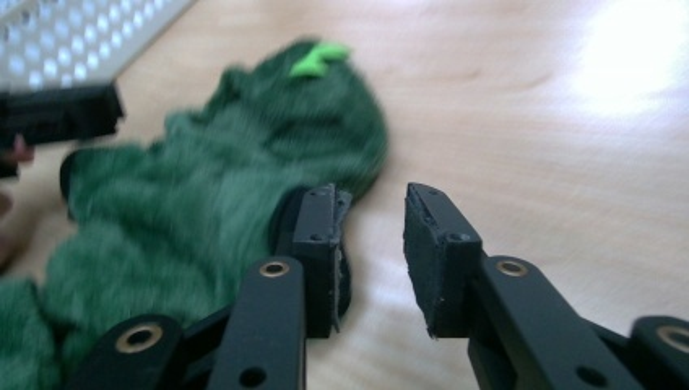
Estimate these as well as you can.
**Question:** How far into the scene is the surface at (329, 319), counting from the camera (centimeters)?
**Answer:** 7.8 centimeters

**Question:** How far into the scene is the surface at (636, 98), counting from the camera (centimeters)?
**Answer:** 15.0 centimeters

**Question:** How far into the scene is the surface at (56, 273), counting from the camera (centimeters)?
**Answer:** 15.9 centimeters

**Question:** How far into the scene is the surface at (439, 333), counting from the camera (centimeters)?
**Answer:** 7.9 centimeters

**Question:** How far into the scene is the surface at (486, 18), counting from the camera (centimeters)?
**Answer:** 21.1 centimeters

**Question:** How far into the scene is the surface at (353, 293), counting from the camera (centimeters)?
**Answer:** 13.9 centimeters

